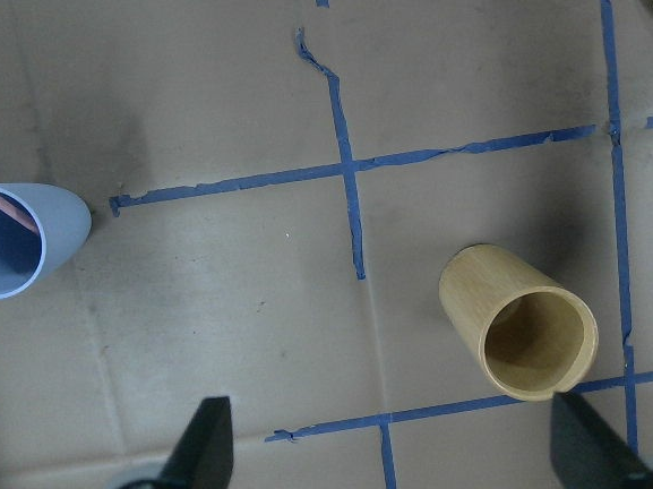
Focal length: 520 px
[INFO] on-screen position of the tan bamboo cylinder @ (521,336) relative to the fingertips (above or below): above
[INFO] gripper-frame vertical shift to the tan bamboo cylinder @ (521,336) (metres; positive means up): -0.067
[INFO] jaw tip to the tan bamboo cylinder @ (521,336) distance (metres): 0.307
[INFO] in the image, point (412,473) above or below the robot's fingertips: below
